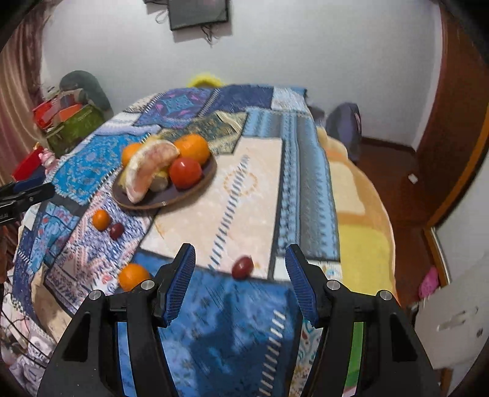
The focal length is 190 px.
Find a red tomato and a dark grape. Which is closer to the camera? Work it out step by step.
Red tomato: pixel (185, 172), depth ≈ 25.6 cm
Dark grape: pixel (116, 230), depth ≈ 23.0 cm
Comparison: 23.0 < 25.6
Closer to the camera: dark grape
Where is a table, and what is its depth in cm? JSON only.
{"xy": [253, 189], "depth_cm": 28.2}
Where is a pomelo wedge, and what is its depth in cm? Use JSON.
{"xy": [146, 170], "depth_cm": 25.1}
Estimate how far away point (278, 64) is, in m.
1.027
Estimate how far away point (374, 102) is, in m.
1.102
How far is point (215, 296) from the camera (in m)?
0.184
